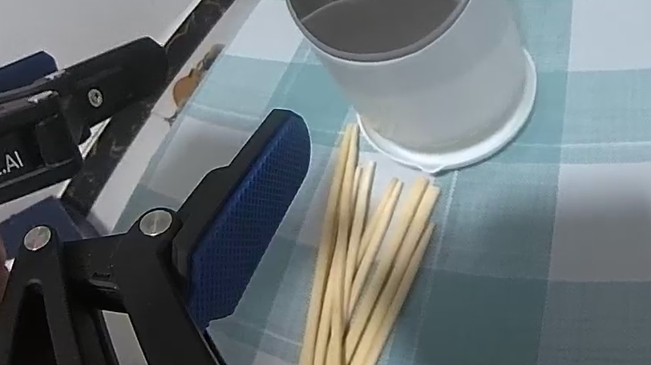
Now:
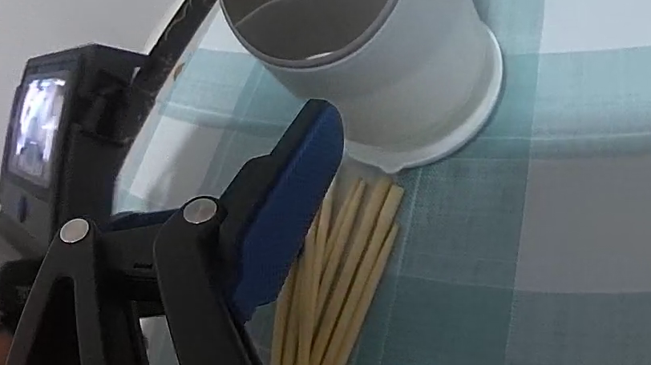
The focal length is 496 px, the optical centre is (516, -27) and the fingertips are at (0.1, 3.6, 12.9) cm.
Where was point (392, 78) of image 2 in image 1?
[448, 79]
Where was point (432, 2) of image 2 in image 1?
[488, 13]
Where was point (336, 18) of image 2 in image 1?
[403, 18]
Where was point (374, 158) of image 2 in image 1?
[411, 158]
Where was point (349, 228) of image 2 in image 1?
[386, 224]
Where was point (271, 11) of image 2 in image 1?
[337, 10]
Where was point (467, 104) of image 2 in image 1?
[503, 112]
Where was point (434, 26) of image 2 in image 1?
[486, 35]
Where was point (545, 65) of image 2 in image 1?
[573, 81]
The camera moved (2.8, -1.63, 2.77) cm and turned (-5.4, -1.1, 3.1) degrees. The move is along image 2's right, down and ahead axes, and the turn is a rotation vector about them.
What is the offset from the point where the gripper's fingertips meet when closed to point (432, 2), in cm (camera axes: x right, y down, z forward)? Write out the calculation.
Match in image 1: (488, 13)
Lens distortion: small
Corrected for the turn = (488, 13) rotated by (5.4, 1.1, -3.1) degrees = (499, -33)
Disparity in x = 499 - 432 = 67 px
Pixels from centre = 499 - 516 = -17 px
Depth = (focal length * move right - pixels from centre * move ahead) / disparity = (496 * 2.8 - (-17) * 2.77) / 67 = (1388.8 - (-47.09)) / 67 = 1435.89 / 67 = 21.4 cm
Right of the camera = (x - centre x) * depth / focal length = (432 - 516) * 21.4 / 496 = -3.6 cm
Down from the camera = (y - centre y) * depth / focal length = (2 - (-27)) * 21.4 / 496 = 1.3 cm
Offset = (right, down, depth) - fingertips = (-3.6, 1.3, 21.4) - (0.1, 3.6, 12.9) = (-3.7, -2.3, 8.5) cm
Would closing now pinch that exact spot? no
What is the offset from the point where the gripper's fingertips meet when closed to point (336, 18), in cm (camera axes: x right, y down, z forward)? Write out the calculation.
Match in image 1: (403, 18)
Lens distortion: small
Corrected for the turn = (403, 18) rotated by (5.4, 1.1, -3.1) degrees = (415, -23)
Disparity in x = 415 - 336 = 79 px
Pixels from centre = 415 - 516 = -101 px
Depth = (focal length * move right - pixels from centre * move ahead) / disparity = (496 * 2.8 - (-101) * 2.77) / 79 = (1388.8 - (-279.77)) / 79 = 1668.57 / 79 = 21.1 cm
Right of the camera: about -8.1 cm
Down from the camera: about 2.0 cm
Offset = (right, down, depth) - fingertips = (-8.1, 2.0, 21.1) - (0.1, 3.6, 12.9) = (-8.2, -1.6, 8.2) cm
Would closing now pinch that exact spot? no
